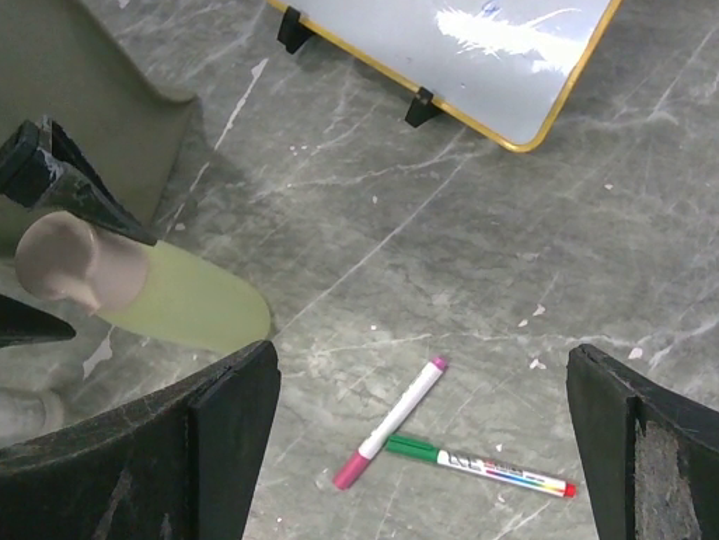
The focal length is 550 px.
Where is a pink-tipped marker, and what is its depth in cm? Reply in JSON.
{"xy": [435, 368], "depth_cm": 41.7}
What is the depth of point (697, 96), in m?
0.447
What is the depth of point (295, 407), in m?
0.435
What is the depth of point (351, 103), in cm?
48.9
